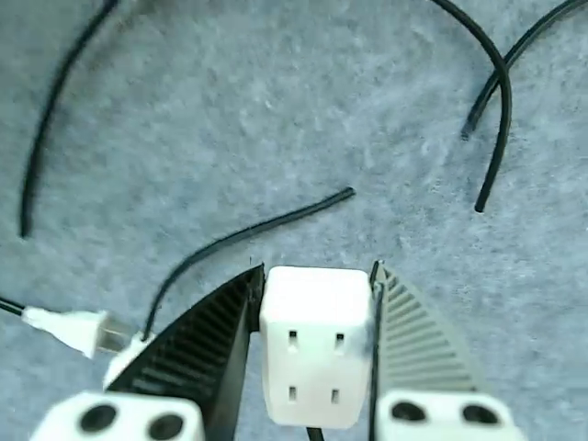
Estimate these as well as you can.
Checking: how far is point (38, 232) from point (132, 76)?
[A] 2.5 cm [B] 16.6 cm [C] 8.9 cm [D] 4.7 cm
[C]
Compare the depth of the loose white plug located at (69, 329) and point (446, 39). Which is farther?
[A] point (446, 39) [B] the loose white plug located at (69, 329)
[B]
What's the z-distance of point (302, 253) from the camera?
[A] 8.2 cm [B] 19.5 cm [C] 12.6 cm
[B]
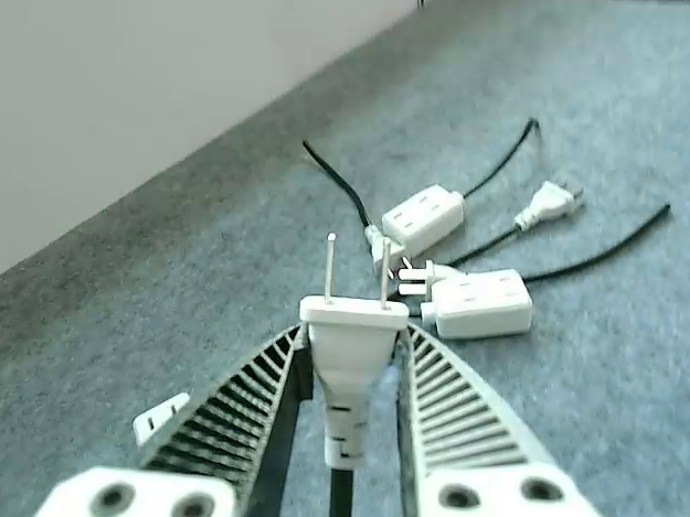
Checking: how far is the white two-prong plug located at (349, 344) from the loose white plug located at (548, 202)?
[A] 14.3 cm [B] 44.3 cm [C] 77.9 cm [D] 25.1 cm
[D]
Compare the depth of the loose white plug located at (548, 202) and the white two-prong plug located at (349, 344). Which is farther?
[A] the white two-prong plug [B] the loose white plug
[B]
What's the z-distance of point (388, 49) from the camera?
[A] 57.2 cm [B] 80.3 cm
[A]
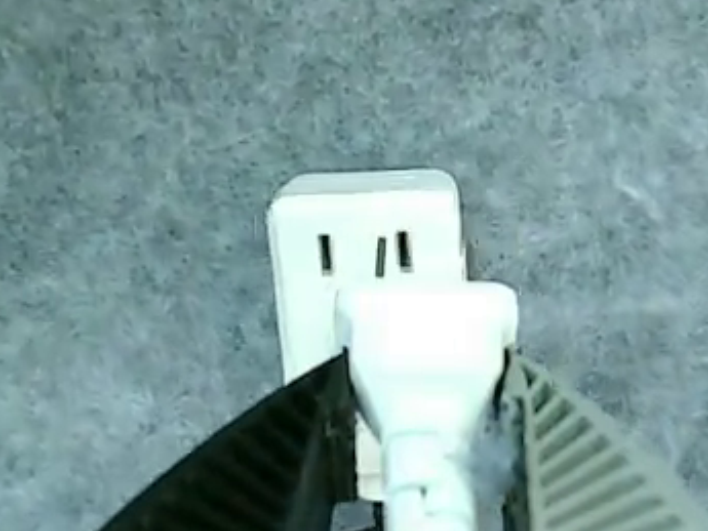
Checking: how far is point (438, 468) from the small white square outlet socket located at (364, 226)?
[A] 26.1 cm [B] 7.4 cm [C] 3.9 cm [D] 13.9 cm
[C]
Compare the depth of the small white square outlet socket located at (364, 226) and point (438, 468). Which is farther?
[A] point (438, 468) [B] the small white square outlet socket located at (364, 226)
[B]
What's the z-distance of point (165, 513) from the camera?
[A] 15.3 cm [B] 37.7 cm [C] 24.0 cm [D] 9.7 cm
[D]
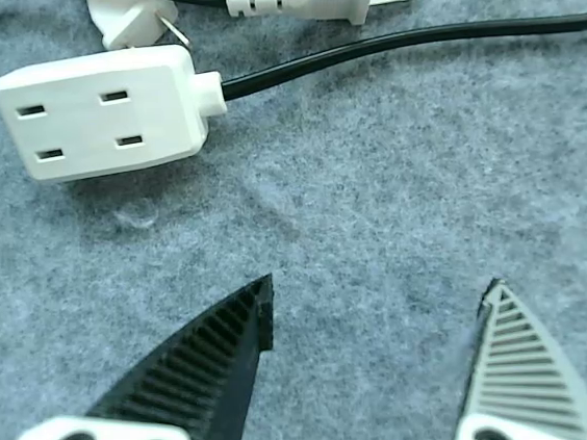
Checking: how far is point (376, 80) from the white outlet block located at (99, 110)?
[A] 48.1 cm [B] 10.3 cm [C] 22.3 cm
[B]
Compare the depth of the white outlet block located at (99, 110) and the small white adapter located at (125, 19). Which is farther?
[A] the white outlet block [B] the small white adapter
[B]
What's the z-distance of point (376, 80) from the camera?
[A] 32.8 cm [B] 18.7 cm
[B]
